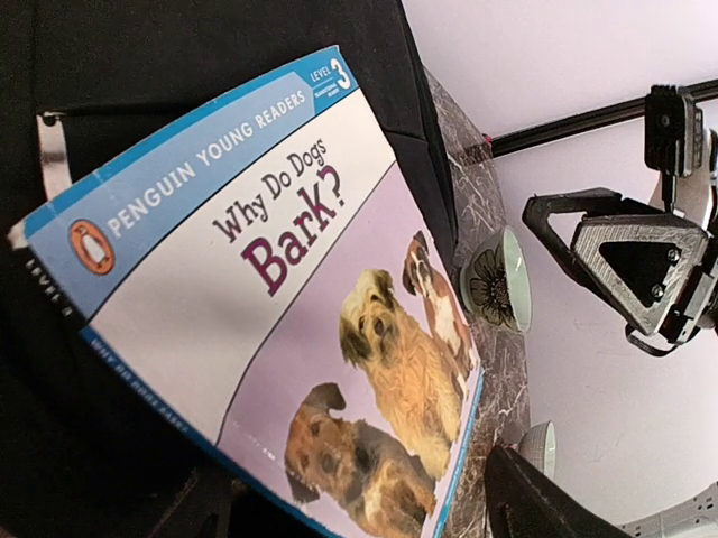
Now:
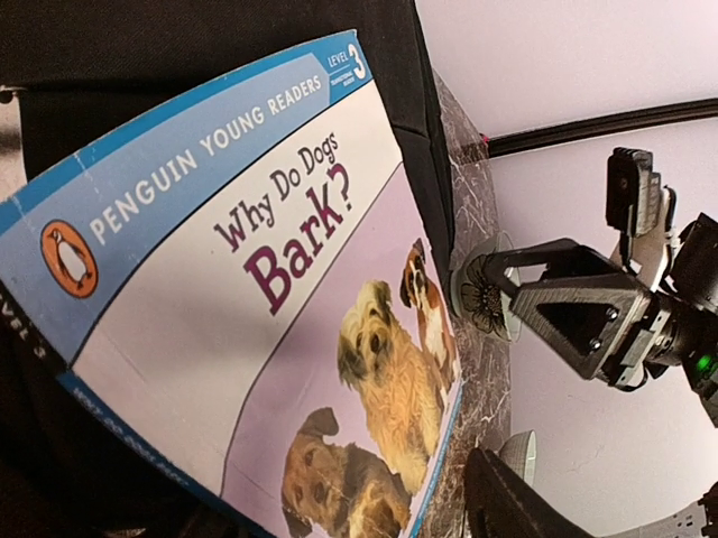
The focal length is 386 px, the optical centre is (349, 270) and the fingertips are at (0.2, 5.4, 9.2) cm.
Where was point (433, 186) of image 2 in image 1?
[433, 184]
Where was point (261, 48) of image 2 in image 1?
[255, 71]
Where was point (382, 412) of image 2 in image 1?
[393, 393]
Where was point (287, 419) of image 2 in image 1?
[290, 390]
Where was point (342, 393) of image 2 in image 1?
[347, 371]
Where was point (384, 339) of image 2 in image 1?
[388, 323]
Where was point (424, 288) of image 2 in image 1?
[429, 277]
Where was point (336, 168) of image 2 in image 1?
[325, 170]
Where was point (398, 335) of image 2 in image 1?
[404, 321]
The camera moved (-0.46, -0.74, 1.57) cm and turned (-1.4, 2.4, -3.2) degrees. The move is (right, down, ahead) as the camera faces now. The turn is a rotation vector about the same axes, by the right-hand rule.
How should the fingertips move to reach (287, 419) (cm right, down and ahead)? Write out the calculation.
Match in image 1: (290, 390)
Lens distortion: too large to triangulate
Depth by eye ≈ 9.4 cm
Right of the camera ≈ -1.6 cm
Down from the camera ≈ 3.9 cm
Offset = (right, down, depth) − fingertips = (-1.6, 3.9, 9.4) − (0.2, 5.4, 9.2) = (-1.8, -1.5, 0.2) cm
Between the fingers? maybe
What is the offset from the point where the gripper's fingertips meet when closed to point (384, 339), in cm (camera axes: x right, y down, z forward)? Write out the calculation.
Match in image 1: (388, 323)
Lens distortion: small
Without the rotation = (388, 323) rotated by (1.4, -2.4, 3.2) degrees = (369, 315)
Shift in y = 315 − 339 = -24 px
Pixels from centre = 315 − 270 = 45 px
Depth = (focal length × move down − pixels from centre × move ahead) ÷ shift = (386 × (-0.74) − 45 × 1.57) ÷ (-24) = (-285.64 − 70.65) ÷ (-24) = -356.29 ÷ (-24) = 14.8 cm
Right of the camera = (x − centre x) × depth ÷ focal length = (384 − 349) × 14.8 ÷ 386 = 1.3 cm
Down from the camera = (y − centre y) × depth ÷ focal length = (339 − 270) × 14.8 ÷ 386 = 2.6 cm
Offset = (right, down, depth) − fingertips = (1.3, 2.6, 14.8) − (0.2, 5.4, 9.2) = (1.1, -2.8, 5.6) cm
Between the fingers? no
